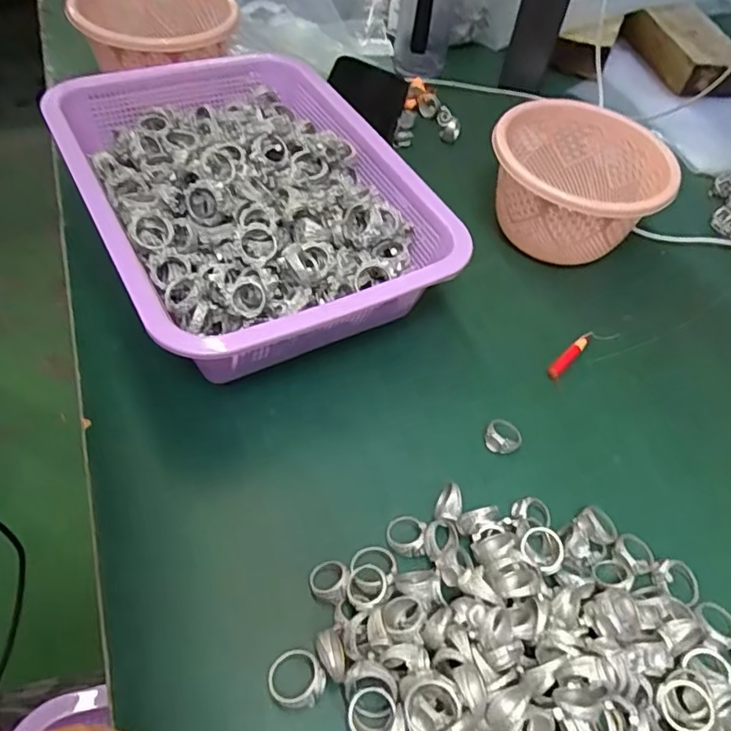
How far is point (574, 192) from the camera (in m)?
0.469
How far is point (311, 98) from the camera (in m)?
0.411
